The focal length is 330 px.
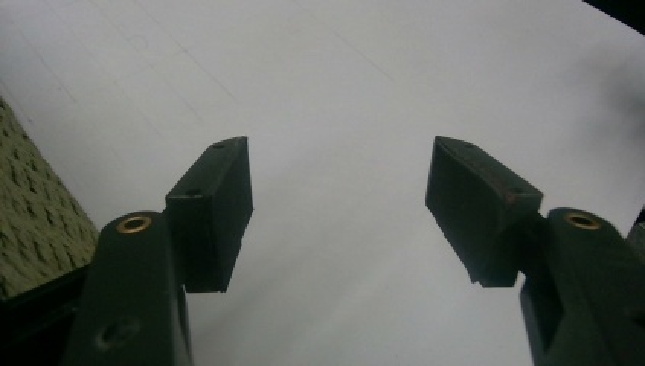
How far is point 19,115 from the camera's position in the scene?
0.733 feet

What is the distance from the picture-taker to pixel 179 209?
2.93 inches

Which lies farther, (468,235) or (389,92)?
(389,92)

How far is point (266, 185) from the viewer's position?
223 mm

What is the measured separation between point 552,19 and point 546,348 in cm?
41.7

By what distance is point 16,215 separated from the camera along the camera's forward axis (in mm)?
117

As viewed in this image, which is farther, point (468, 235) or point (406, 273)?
point (406, 273)

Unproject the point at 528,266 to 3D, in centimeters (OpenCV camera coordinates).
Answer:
(4.8, 1.9, 7.6)

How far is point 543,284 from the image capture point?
69 mm

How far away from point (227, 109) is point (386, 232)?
0.482 feet

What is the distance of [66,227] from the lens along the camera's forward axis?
0.153m

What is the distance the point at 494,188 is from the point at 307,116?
0.191 meters

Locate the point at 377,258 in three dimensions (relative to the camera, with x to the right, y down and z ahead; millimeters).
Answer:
(35, 48, 210)

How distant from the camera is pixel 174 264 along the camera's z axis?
0.066 metres

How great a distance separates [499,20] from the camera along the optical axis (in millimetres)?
345

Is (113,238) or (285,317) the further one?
(285,317)

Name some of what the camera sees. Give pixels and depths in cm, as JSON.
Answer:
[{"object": "basket wall", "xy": [29, 221], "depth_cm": 12.3}]

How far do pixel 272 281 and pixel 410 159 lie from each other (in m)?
0.134
